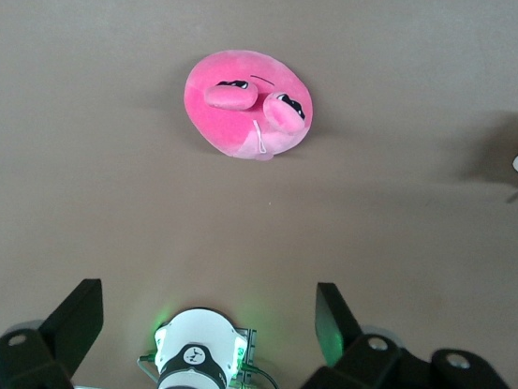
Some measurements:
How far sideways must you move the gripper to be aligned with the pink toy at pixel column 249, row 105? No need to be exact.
About 0.03 m to the right.
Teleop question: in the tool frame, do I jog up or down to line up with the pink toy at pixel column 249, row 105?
Shift up.
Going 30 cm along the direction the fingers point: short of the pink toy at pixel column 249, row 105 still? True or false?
false
